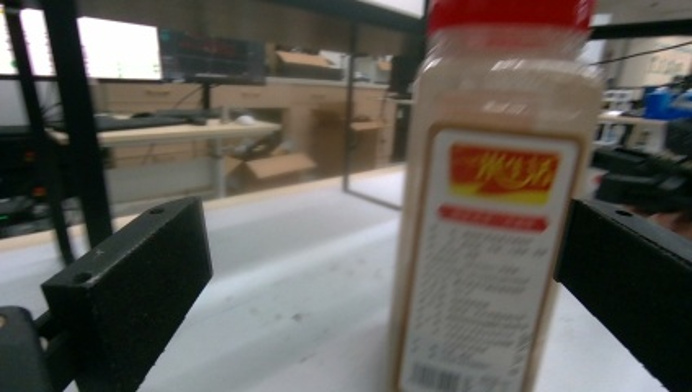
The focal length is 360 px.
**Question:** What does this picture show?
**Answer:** A plastic container with a red lid and a printed label stands on a white surface between two black gripper jaws, with a cluttered room of desks, monitors and boxes behind it.

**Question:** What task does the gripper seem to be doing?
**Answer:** It seems to be about to grasp the container or to have just let go of it.

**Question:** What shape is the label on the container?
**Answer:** The label is a tall rectangle with rounded corners.

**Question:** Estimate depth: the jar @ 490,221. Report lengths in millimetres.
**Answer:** 137

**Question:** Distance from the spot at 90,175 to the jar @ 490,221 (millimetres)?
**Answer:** 172

